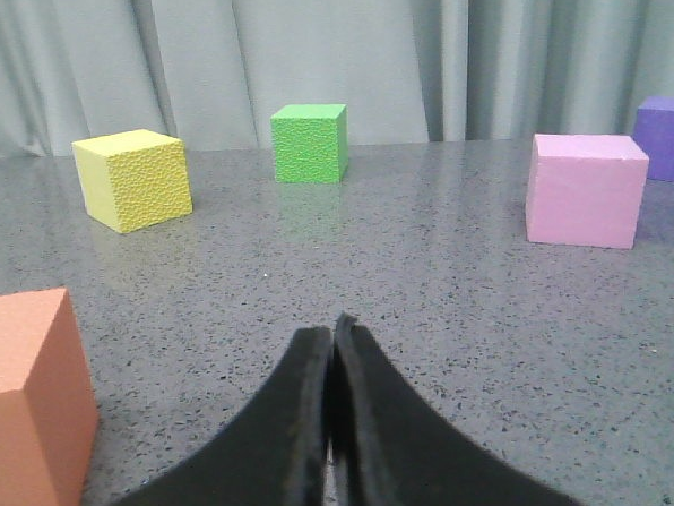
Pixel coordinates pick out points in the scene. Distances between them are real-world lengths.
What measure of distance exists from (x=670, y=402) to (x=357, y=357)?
18.7 centimetres

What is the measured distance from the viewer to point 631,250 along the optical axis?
357 millimetres

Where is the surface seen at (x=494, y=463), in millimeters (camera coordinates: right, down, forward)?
(19, 26, 69)

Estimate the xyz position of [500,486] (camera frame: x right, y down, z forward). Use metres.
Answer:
(0.018, 0.026, 0.064)

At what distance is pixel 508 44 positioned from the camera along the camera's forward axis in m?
0.602

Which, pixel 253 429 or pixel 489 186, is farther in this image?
pixel 489 186

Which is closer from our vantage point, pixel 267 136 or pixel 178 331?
pixel 178 331

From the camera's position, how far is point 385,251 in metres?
0.368

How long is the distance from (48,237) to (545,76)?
0.542 m

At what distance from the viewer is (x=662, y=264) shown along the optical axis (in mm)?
338

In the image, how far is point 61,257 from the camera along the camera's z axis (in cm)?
37.6

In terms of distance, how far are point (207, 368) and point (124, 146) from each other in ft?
0.711

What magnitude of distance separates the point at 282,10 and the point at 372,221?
289 mm

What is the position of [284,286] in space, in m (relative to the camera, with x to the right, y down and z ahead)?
(-0.031, 0.020, 0.326)

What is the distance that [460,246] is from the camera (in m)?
0.371

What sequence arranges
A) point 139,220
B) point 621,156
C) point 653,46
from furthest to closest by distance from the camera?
1. point 653,46
2. point 139,220
3. point 621,156

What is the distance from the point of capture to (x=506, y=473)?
67 mm

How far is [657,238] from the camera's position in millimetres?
371

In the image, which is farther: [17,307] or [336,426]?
[17,307]

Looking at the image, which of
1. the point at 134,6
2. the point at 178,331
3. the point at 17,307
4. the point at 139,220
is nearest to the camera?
the point at 17,307

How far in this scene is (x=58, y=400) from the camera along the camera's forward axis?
182 mm

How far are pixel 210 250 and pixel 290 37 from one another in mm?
309

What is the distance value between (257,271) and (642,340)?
0.213 meters
